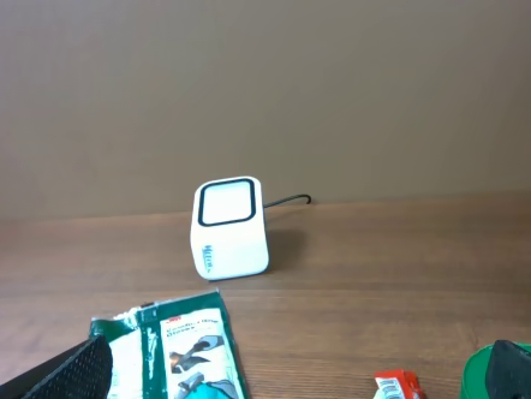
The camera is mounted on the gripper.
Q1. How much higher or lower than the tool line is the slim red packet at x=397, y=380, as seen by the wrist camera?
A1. down: 0.166 m

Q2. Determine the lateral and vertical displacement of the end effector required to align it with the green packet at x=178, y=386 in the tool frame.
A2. left: 0.098 m; down: 0.184 m

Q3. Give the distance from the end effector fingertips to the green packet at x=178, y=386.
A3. 0.260 m

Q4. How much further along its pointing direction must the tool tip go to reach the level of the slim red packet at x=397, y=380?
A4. 0.146 m

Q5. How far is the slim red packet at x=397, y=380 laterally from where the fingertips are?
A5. right: 0.074 m

